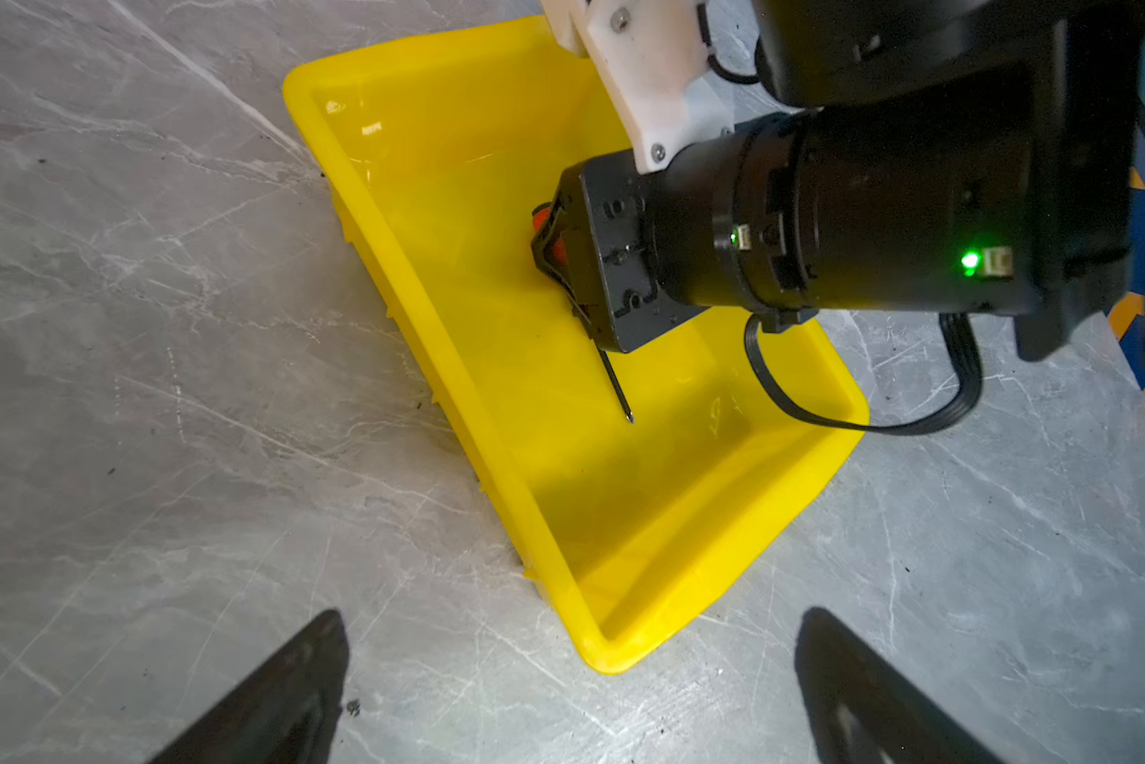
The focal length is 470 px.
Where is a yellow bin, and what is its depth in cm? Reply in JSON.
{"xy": [447, 124], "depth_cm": 23.2}
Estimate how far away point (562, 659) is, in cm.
22.2
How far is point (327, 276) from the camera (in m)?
0.232
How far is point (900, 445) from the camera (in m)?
0.336
